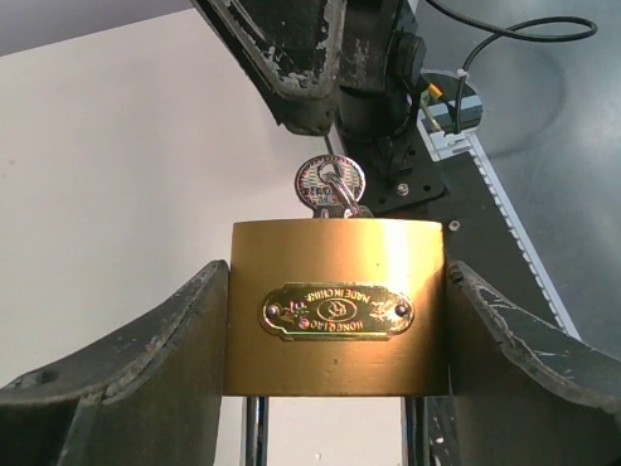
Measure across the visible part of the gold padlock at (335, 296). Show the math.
Actual size ≈ 4.4 cm
Endpoints: (335, 219), (335, 396)
Size in the image = 396 - 219 = 177 px
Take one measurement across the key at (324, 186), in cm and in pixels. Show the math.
Actual size ≈ 2.0 cm
Endpoints: (295, 186), (364, 186)
Size in the image = 364 - 295 = 69 px
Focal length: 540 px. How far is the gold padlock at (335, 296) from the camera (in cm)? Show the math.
Distance = focal length * actual size / size in the image = 540 * 4.4 / 177 = 13.4 cm
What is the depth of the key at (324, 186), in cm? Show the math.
Distance = focal length * actual size / size in the image = 540 * 2.0 / 69 = 15.7 cm
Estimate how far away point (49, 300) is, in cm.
45.1
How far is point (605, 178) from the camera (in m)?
0.47
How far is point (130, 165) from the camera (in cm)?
52.1
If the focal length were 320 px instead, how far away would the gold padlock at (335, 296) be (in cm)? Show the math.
Distance = focal length * actual size / size in the image = 320 * 4.4 / 177 = 8.0 cm
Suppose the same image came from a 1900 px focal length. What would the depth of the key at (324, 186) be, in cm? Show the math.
Distance = focal length * actual size / size in the image = 1900 * 2.0 / 69 = 55.1 cm
